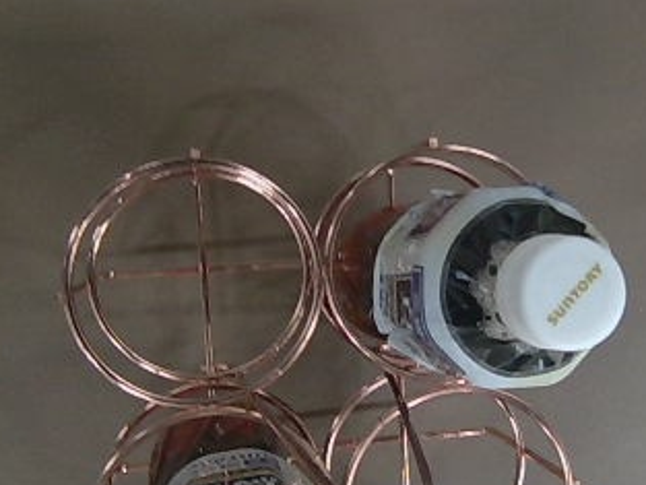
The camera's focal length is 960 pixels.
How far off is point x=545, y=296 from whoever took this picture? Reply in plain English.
The distance between the lens and point x=545, y=296 is 10.4in.
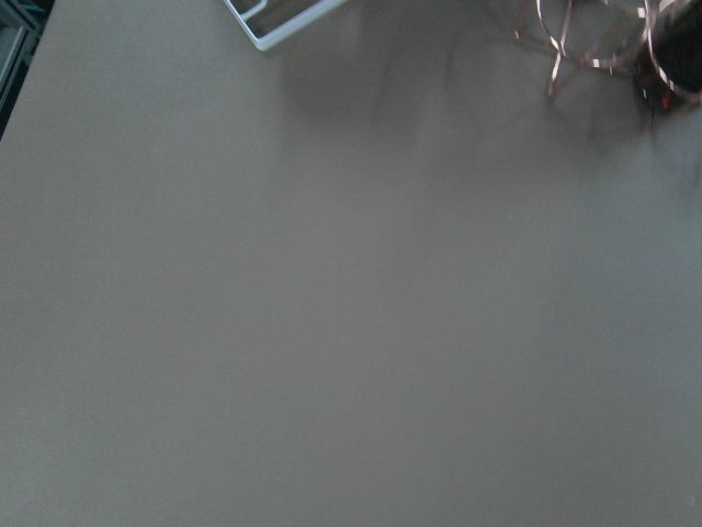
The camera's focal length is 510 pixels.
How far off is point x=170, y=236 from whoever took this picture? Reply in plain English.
The distance between the lens and point x=170, y=236 is 16.2in.
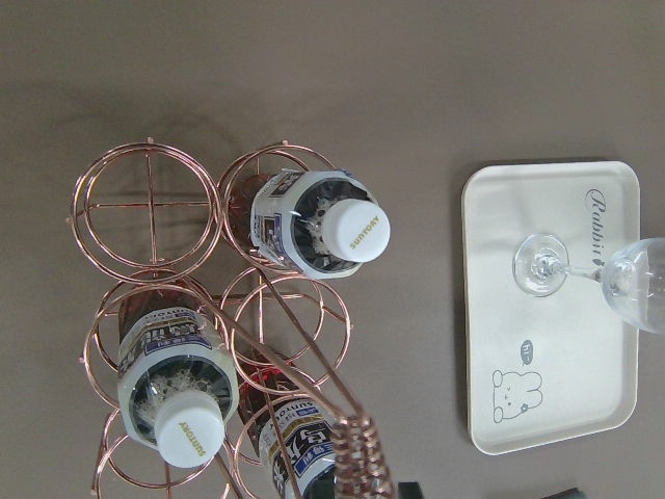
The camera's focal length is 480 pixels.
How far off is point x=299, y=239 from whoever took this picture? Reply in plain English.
The distance between the lens and point x=299, y=239 is 10.6in.
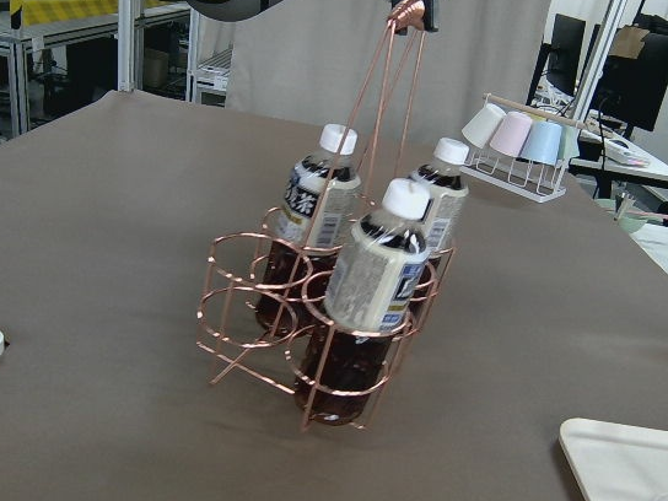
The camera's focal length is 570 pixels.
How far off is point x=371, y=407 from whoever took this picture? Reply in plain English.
The distance between the lens and point x=371, y=407 is 21.9in.
